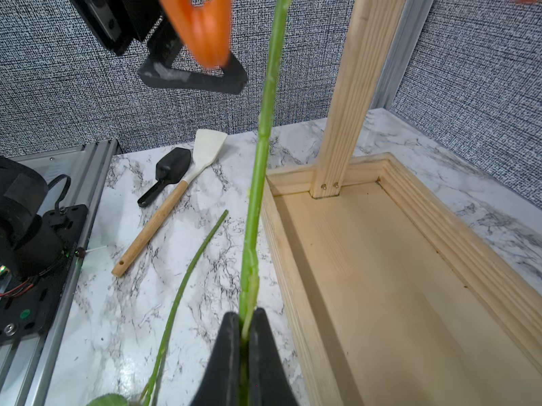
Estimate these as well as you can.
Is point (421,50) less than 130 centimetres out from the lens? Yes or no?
Yes
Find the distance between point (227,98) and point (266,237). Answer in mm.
Looks like 369 millimetres.
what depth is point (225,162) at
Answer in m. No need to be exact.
Close to 0.48 metres.
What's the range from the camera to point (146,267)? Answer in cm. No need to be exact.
Somewhere near 31 centimetres.
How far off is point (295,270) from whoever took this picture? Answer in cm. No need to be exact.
Estimated at 26 centimetres.
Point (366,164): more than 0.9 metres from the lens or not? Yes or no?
No
